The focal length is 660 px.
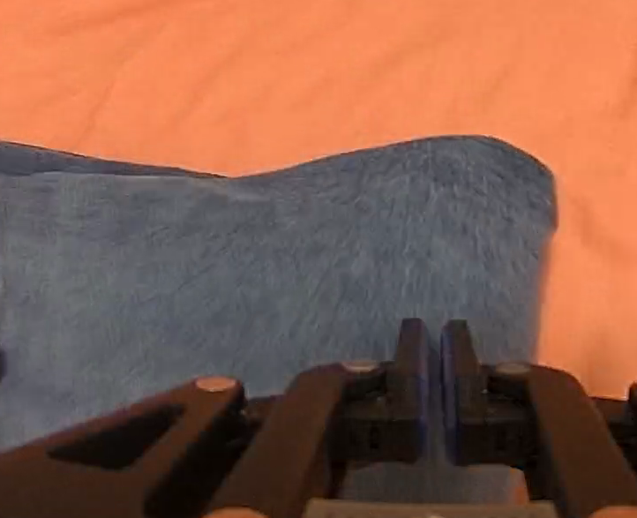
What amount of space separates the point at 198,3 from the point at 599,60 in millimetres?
245

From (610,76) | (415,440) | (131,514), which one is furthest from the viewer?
(610,76)

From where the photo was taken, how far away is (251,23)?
366 millimetres

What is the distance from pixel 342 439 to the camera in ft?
0.30

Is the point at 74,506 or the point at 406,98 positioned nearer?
the point at 74,506

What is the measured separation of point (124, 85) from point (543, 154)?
238mm

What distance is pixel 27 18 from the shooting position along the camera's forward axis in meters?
0.43

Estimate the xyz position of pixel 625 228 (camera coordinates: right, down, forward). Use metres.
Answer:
(0.128, -0.011, 0.253)

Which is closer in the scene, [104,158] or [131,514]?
[131,514]

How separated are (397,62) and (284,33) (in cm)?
7.3

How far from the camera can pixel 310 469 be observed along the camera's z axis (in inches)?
2.85

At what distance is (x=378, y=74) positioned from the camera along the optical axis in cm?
32.4

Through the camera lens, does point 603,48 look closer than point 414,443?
No

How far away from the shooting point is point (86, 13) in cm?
41.0

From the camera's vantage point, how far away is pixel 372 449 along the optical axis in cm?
9.3

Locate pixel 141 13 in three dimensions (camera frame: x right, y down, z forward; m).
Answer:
(-0.121, -0.155, 0.396)

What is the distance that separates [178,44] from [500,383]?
1.079 ft

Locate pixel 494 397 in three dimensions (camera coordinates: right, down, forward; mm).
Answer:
(26, 22, 97)

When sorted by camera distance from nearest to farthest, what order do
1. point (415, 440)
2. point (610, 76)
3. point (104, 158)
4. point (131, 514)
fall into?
point (131, 514), point (415, 440), point (610, 76), point (104, 158)

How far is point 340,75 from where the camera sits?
32.9cm

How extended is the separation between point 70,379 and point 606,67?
292mm

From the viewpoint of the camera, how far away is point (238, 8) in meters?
0.38

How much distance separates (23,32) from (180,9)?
13.1cm
